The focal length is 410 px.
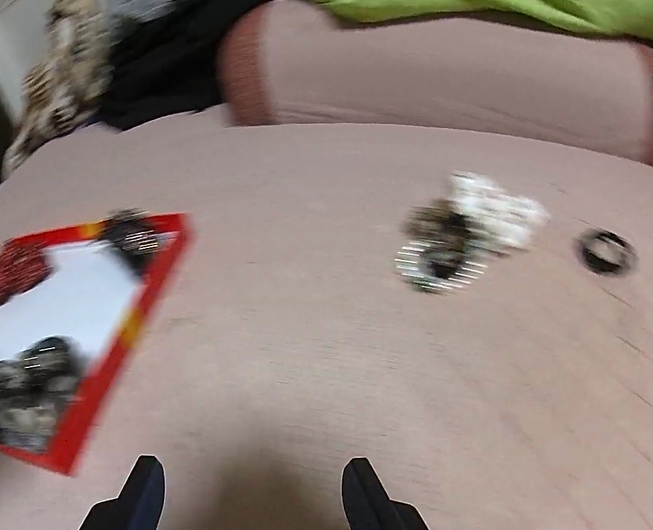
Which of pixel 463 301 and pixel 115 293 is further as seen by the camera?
pixel 115 293

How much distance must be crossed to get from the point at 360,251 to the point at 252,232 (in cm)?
11.0

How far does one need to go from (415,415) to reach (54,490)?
24.3 centimetres

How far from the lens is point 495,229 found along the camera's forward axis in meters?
0.329

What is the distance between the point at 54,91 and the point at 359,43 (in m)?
0.674

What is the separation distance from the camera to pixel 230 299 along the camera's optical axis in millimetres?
326

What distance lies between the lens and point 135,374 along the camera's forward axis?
27.2 cm

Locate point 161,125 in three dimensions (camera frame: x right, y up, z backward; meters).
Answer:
(-0.288, 0.274, -0.689)

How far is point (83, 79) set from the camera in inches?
28.97

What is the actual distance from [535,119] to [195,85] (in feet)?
1.947

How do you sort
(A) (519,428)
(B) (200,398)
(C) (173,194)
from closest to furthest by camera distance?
(A) (519,428)
(B) (200,398)
(C) (173,194)

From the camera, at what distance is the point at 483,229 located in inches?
13.15

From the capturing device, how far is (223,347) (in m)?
0.287

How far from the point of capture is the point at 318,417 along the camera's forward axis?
237mm

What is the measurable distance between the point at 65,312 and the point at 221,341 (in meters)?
0.171

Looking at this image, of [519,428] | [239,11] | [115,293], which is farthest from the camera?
[239,11]

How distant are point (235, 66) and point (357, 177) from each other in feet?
1.173

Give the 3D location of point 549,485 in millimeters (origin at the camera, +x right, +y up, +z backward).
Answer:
(136, -114, -186)

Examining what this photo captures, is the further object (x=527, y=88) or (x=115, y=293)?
(x=527, y=88)

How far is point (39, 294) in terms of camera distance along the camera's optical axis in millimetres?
355

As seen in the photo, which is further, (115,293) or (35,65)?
(35,65)

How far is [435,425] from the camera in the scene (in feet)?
0.745

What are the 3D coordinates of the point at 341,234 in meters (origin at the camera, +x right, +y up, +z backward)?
(0.015, 0.029, -0.380)
